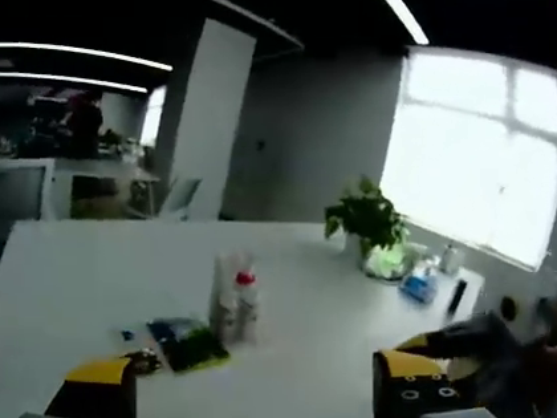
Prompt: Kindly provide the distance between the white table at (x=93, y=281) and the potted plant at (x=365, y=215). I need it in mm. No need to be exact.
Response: 1092 mm

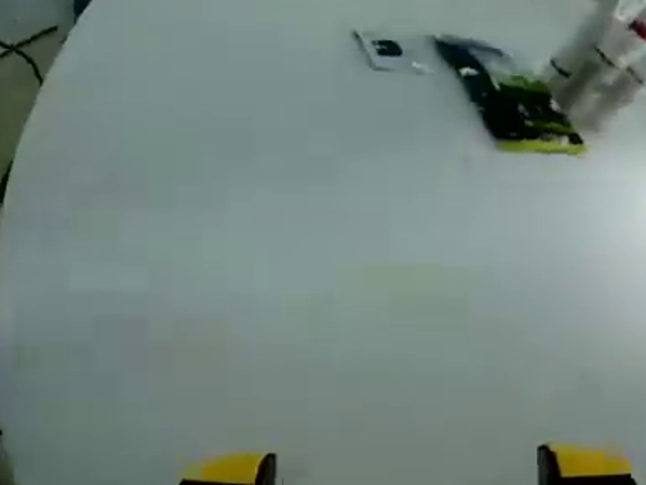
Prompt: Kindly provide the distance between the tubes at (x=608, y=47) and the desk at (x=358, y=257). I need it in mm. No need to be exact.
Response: 287 mm

